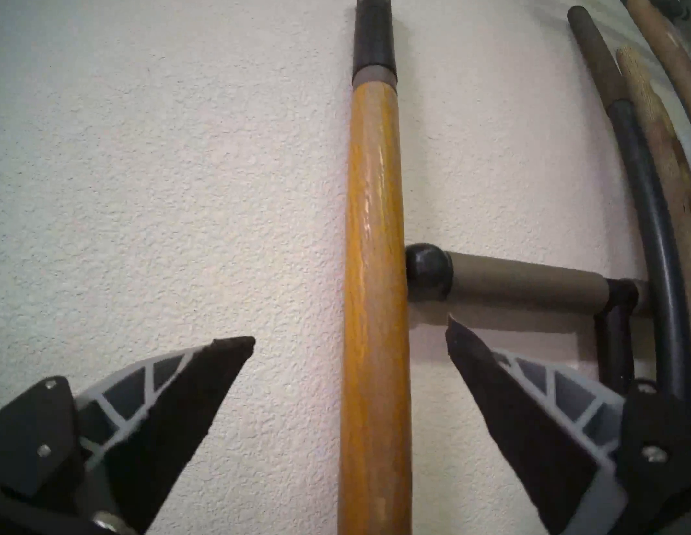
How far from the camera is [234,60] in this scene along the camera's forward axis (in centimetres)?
25.4

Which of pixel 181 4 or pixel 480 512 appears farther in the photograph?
pixel 181 4

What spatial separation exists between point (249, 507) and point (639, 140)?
47.5 cm

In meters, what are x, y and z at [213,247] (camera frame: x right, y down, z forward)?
(-0.091, -0.014, 0.213)

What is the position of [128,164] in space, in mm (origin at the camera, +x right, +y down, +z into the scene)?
(-161, -76, 215)

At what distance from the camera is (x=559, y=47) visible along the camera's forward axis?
36.0cm

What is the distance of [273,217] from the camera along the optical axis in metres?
0.227

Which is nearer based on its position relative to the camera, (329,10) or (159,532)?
(159,532)

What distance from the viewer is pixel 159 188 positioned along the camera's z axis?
0.706ft

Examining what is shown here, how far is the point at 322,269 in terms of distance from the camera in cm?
22.4

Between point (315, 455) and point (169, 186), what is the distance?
20.9 cm

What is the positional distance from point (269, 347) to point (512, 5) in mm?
530

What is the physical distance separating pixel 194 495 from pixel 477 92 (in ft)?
1.341

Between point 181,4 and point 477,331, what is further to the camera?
point 181,4

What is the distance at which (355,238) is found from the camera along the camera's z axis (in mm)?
174

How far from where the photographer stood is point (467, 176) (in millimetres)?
267

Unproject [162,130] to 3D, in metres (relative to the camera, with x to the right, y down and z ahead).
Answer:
(-0.142, -0.106, 0.226)

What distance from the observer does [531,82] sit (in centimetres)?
32.1

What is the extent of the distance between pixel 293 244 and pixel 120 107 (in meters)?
0.183

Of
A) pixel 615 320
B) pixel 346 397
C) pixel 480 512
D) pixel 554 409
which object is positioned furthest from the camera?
pixel 615 320

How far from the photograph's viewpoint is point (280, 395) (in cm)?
19.8

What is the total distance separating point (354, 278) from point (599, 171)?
1.082 feet

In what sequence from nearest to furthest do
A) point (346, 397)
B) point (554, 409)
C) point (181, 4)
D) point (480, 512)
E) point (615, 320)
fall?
point (554, 409) < point (346, 397) < point (480, 512) < point (615, 320) < point (181, 4)
